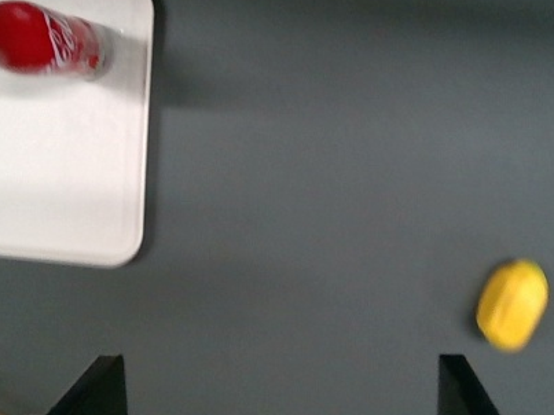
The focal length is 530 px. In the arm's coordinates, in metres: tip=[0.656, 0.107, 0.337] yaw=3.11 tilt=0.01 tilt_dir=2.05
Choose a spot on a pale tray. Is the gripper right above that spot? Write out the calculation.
Pale tray: at (0, 183)
Spot straight below the gripper: (298, 191)
Error right in the image ≈ -0.279 m
Error up in the image ≈ 0.013 m
Image right, in the arm's axes = (cos(yaw), sin(yaw)) = (cos(3.11), sin(3.11)) = (-1.000, 0.032)
Image up, in the arm's axes = (-sin(yaw), cos(yaw)) = (-0.032, -1.000)
Move = error right × image right + error up × image up = -0.279 × (-1.000, 0.032) + 0.013 × (-0.032, -1.000) = (0.279, -0.022) m
Target = tip + move = (0.656, 0.107) + (0.279, -0.022) = (0.935, 0.085) m
Length of the move = √(0.279² + (-0.022)²) = 0.280 m
Lined up (within 0.02 m)? 0.280 ≥ 0.02, so no
